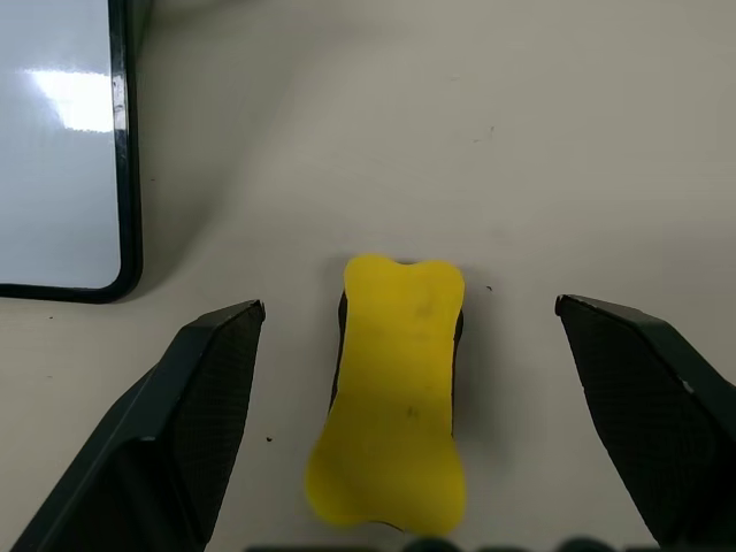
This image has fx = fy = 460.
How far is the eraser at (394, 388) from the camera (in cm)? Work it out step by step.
Physical span ~ 6.6 cm
Edge pixels: (382, 522), (407, 263)
Span in pixels = sqrt((407 - 382)**2 + (522 - 263)**2) = 260 px
Depth = focal length * physical span / span in pixels = 460 * 6.6 / 260 = 11.7 cm
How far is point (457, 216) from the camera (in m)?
0.154
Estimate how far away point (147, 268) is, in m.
0.142
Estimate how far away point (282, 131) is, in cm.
16.0
